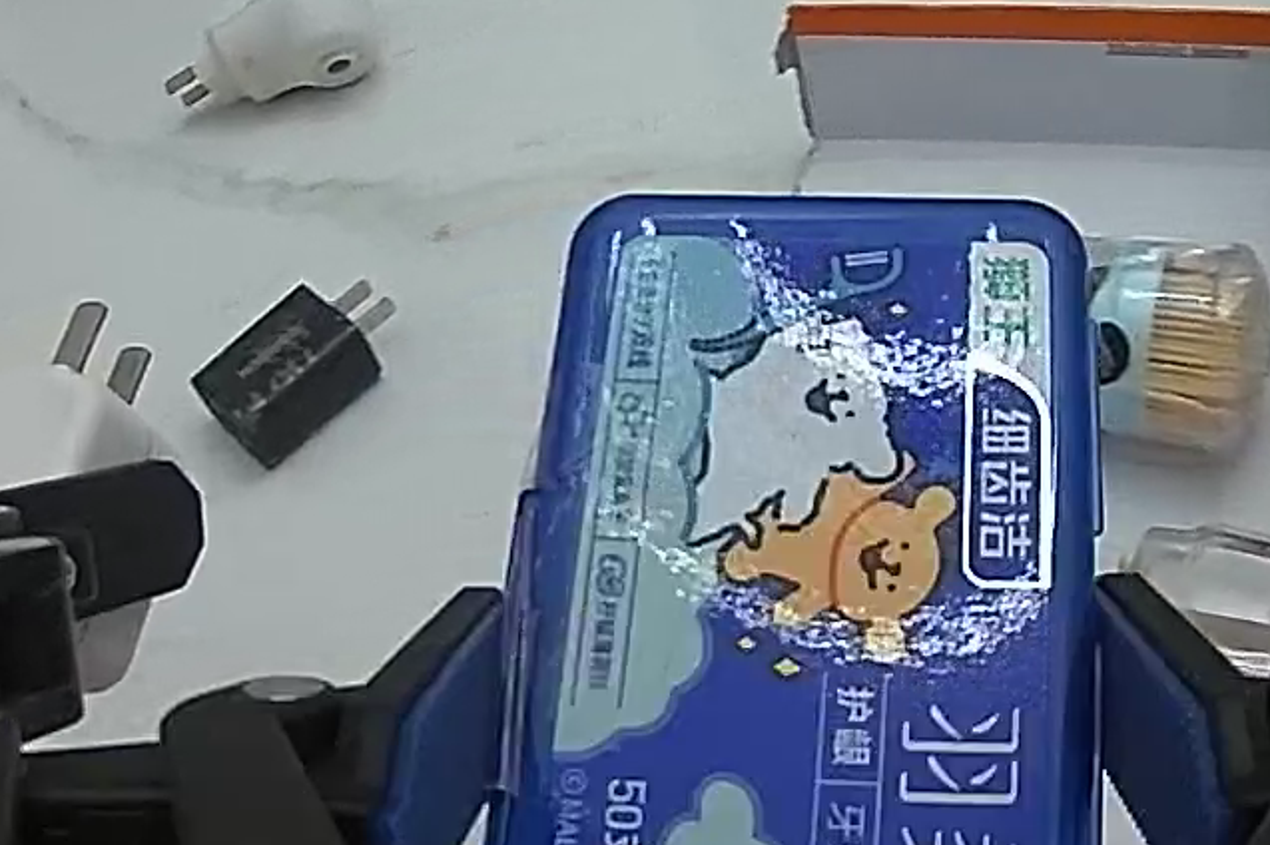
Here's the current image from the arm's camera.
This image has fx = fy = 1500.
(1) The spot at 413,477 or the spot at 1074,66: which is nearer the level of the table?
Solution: The spot at 413,477.
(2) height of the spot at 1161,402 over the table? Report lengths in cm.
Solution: Approx. 3.2 cm.
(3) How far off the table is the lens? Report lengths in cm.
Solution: Approx. 29.7 cm.
